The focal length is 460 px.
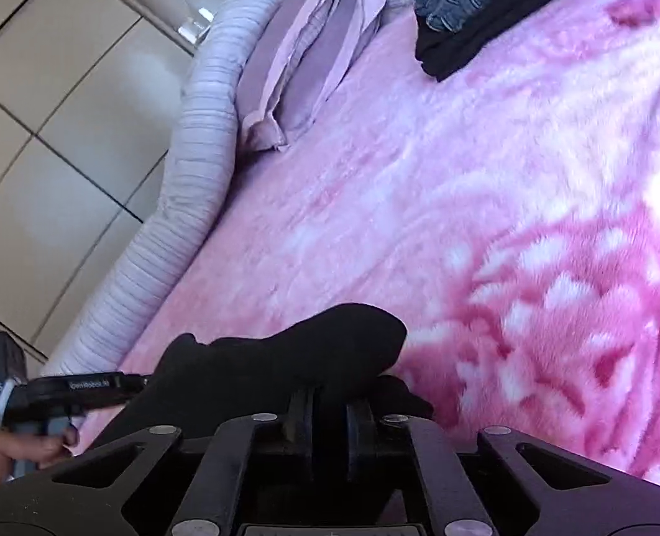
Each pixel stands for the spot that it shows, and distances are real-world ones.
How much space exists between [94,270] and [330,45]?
198.5 centimetres

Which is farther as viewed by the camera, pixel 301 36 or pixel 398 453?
pixel 301 36

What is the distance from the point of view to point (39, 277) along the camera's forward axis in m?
2.118

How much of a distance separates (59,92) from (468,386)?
8.478ft

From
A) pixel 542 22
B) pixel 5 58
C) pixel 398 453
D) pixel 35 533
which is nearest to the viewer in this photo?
pixel 35 533

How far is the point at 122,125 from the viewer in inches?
86.48

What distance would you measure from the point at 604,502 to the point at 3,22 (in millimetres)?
2895

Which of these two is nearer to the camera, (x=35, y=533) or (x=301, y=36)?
(x=35, y=533)

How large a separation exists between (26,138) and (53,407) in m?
2.342

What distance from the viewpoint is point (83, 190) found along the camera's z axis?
2164 millimetres

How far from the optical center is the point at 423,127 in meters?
0.319

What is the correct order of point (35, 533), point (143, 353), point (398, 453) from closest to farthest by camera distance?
point (35, 533) < point (398, 453) < point (143, 353)

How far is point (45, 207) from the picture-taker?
2.085m

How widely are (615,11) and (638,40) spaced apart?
46mm

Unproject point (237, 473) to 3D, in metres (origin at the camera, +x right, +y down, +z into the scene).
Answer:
(-0.016, 0.034, 0.070)

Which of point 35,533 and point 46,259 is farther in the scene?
point 46,259

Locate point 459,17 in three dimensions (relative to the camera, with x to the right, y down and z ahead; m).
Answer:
(0.100, -0.198, 0.312)

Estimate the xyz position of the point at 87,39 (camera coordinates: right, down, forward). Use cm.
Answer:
(-131.9, -126.1, 202.6)

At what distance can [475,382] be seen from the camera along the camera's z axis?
0.161 m

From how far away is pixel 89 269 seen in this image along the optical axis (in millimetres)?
2234

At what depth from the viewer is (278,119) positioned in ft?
2.471

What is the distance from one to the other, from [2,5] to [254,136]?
2.300 m

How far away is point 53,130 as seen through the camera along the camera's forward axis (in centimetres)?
204.2
